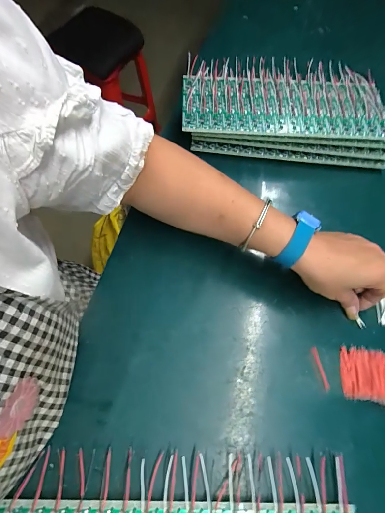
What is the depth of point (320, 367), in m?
0.306
